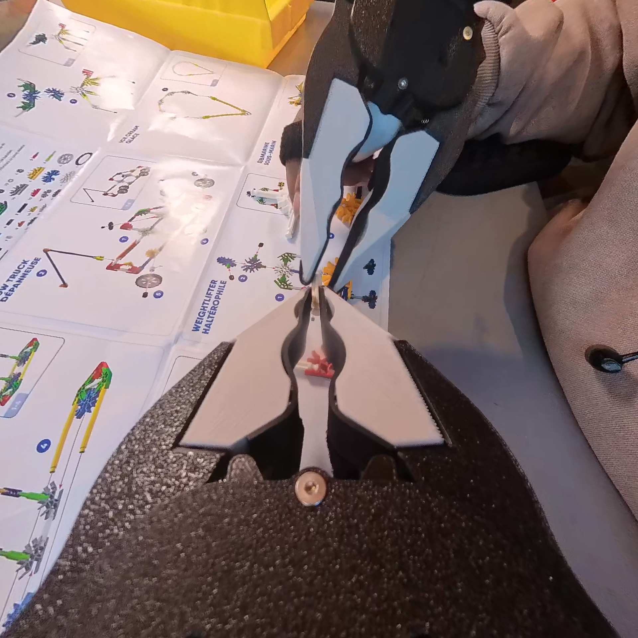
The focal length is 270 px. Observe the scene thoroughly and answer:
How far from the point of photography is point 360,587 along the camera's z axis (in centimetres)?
4.1

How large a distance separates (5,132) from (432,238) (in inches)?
16.40

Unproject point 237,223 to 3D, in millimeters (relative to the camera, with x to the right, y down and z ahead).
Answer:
(-71, -83, 233)

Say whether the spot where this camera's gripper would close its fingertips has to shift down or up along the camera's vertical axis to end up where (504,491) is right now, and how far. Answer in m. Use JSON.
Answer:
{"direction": "down", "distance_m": 0.050}

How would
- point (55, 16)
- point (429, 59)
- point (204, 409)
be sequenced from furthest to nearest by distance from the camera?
point (55, 16), point (429, 59), point (204, 409)

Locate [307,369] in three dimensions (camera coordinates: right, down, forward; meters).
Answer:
(-0.008, 0.033, 0.174)

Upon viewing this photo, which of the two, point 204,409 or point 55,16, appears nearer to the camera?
point 204,409

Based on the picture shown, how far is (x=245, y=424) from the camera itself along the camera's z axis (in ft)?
0.224

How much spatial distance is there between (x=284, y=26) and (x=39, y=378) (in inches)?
17.89

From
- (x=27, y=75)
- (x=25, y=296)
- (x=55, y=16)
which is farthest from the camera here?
(x=55, y=16)

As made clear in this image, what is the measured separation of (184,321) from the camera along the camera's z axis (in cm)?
18.9

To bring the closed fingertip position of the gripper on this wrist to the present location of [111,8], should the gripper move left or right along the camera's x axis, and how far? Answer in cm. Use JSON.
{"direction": "left", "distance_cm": 25.4}

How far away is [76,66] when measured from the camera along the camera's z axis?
0.987ft

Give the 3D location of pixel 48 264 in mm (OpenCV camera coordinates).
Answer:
(-205, -41, 203)

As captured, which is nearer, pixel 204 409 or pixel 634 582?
pixel 204 409

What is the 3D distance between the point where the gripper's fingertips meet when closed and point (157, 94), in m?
0.338

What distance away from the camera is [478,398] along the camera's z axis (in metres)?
0.175

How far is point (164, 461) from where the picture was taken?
2.37 inches

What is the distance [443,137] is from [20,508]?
29.7cm

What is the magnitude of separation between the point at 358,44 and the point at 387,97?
0.027m

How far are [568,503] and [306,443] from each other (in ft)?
0.495

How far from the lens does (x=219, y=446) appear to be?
0.208ft

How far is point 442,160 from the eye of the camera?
0.150m

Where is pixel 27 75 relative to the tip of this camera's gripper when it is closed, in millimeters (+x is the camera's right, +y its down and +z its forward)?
(-311, -244, 132)

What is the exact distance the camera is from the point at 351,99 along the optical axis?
5.34 inches

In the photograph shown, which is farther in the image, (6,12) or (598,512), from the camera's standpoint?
(6,12)

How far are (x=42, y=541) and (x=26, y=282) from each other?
0.554ft
